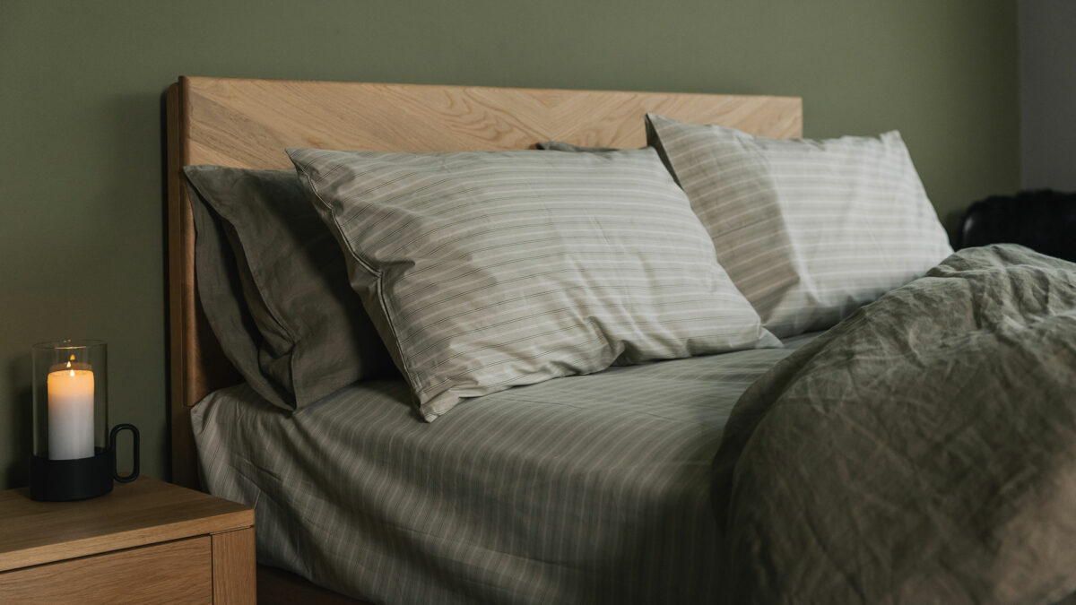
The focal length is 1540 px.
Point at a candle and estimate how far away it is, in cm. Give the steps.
Pixel: (70, 411)
Edge pixels: (70, 459), (71, 355)
Size in the image = √((71 - 70)² + (459 - 355)²) = 104 px
Real size ≈ 14.2 cm
Depth = focal length × real size / size in the image = 1540 × 14.2 / 104 = 210.3 cm
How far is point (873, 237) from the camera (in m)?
2.788
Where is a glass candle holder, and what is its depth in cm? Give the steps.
Pixel: (73, 423)
Edge pixels: (71, 339), (75, 498)
Size in the image = √((75 - 71)² + (498 - 339)²) = 159 px
Real size ≈ 22.1 cm
Depth = focal length × real size / size in the image = 1540 × 22.1 / 159 = 214.1 cm
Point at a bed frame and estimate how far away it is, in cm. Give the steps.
Pixel: (394, 129)
Edge pixels: (171, 250), (800, 99)
Size in the image = √((800 - 171)² + (250 - 99)²) = 647 px
Real size ≈ 106.6 cm
Depth = focal length × real size / size in the image = 1540 × 106.6 / 647 = 253.7 cm
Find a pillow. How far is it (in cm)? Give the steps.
Pixel: (524, 265)
Edge pixels: (326, 222), (778, 342)
Size in the image = √((778 - 326)² + (342 - 222)²) = 468 px
Real size ≈ 66.4 cm
Depth = focal length × real size / size in the image = 1540 × 66.4 / 468 = 218.5 cm
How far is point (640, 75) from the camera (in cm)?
315.0
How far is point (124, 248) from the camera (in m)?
2.407
